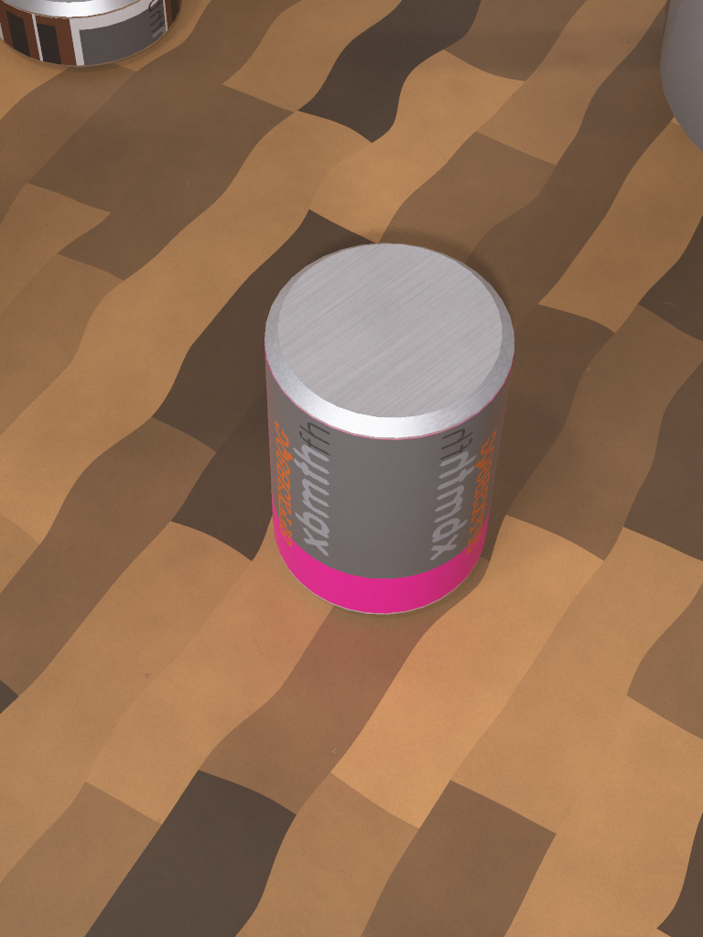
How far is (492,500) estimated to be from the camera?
1.881 ft

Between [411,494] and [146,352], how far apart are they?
166 millimetres

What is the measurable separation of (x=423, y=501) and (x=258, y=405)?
0.412 feet

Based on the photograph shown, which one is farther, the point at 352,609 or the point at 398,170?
the point at 398,170

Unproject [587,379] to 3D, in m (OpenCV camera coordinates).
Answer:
(0.088, -0.033, 0.605)

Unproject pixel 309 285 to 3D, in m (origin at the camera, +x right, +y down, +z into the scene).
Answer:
(-0.012, -0.055, 0.484)

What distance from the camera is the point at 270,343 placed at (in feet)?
1.56

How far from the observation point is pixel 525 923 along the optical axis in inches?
19.19

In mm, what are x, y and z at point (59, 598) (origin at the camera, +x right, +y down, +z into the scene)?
(-99, 44, 548)

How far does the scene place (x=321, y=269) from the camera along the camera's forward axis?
48.8 cm

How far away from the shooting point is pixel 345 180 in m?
0.66

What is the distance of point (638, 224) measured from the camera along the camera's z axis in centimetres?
65.0

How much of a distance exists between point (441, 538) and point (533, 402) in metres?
0.11

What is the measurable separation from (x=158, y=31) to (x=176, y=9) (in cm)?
1.6

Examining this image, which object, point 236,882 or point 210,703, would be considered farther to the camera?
point 210,703

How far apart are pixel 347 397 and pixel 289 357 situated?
0.02 meters

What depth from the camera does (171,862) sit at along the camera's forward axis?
0.50m

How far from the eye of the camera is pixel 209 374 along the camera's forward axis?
60.4 cm

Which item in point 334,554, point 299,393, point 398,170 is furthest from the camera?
point 398,170

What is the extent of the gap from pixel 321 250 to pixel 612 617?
193 mm

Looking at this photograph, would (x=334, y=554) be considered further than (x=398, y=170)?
No

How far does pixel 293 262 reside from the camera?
0.64 m

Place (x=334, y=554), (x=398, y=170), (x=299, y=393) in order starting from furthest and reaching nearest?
(x=398, y=170) → (x=334, y=554) → (x=299, y=393)
